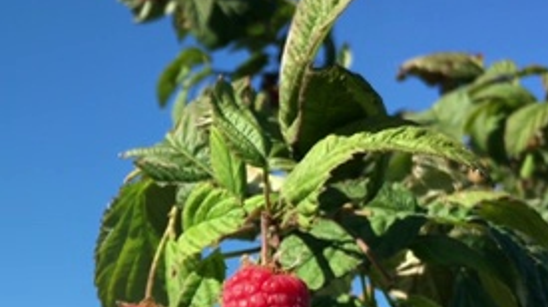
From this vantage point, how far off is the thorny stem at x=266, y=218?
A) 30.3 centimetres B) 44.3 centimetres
A
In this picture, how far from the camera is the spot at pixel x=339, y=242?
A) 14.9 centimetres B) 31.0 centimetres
B
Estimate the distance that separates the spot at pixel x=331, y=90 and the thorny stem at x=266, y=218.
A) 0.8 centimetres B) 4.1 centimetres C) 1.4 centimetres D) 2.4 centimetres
B
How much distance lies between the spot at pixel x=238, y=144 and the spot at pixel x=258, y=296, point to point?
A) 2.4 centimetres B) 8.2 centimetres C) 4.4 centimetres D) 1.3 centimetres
C
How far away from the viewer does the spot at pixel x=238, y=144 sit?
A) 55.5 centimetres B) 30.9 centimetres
B
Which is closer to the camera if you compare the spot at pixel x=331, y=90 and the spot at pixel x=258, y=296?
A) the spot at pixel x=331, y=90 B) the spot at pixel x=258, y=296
B
